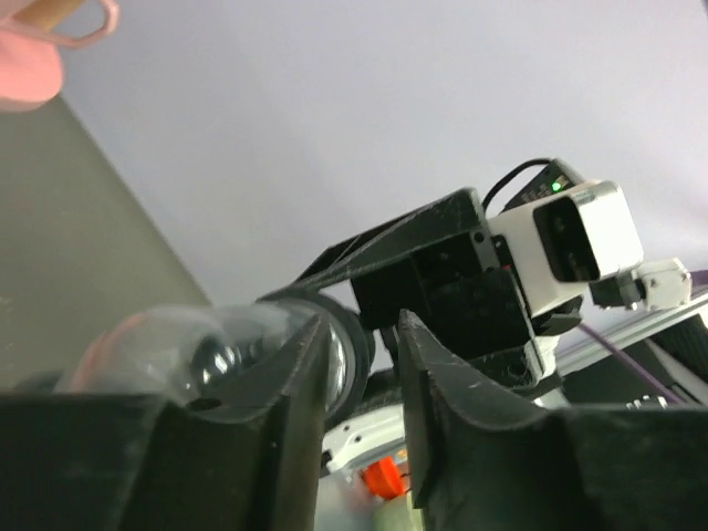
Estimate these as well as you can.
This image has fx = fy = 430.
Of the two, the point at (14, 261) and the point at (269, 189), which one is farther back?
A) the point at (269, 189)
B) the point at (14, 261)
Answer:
A)
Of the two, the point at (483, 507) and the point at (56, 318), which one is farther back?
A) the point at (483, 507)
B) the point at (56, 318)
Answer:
B)
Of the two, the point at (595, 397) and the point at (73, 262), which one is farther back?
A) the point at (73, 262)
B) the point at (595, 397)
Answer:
B)
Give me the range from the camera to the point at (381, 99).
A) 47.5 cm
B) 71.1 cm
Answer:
B)
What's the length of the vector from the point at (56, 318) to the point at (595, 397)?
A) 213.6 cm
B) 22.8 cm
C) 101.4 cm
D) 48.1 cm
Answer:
C)
